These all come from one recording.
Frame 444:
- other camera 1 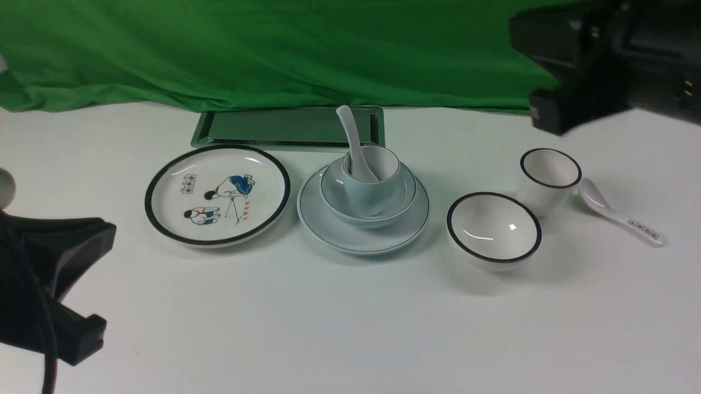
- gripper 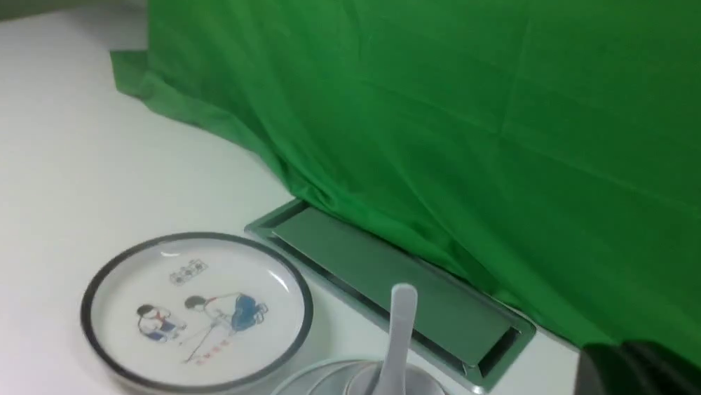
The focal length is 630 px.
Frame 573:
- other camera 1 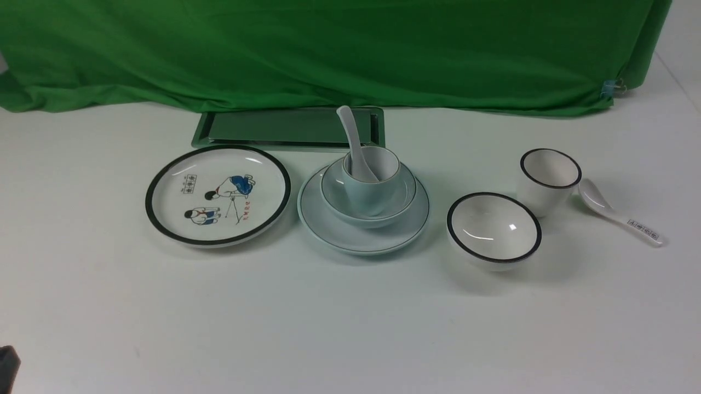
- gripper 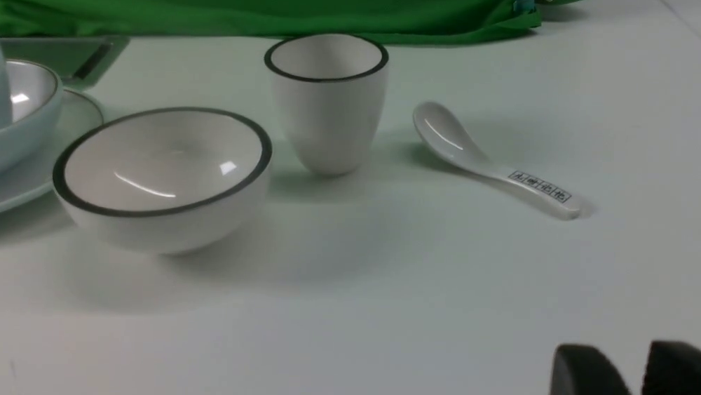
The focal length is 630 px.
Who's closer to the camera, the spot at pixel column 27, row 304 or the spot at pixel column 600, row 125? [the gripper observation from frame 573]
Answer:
the spot at pixel column 27, row 304
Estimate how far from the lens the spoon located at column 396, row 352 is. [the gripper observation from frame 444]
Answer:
about 43.4 centimeters
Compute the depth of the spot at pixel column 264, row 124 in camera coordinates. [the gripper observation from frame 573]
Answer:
about 49.6 centimeters
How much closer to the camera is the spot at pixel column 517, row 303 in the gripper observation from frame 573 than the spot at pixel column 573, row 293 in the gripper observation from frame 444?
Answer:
26.7 centimeters
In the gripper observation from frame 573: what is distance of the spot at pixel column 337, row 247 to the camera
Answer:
about 36.8 centimeters
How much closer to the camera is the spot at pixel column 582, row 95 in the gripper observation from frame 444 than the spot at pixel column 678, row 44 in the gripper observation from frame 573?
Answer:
9.2 centimeters
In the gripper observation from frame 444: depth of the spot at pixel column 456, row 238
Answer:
about 64.5 centimeters
